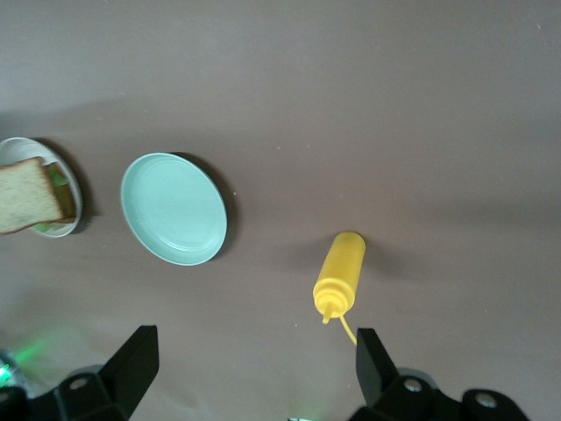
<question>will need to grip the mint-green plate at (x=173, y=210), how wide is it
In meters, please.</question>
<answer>0.198 meters</answer>
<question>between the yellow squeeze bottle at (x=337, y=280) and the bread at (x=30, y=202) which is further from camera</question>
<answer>the bread</answer>
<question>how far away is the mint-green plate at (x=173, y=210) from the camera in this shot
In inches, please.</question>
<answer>22.8 inches</answer>
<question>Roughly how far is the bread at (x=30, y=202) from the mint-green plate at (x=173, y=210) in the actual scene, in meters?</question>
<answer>0.274 meters</answer>
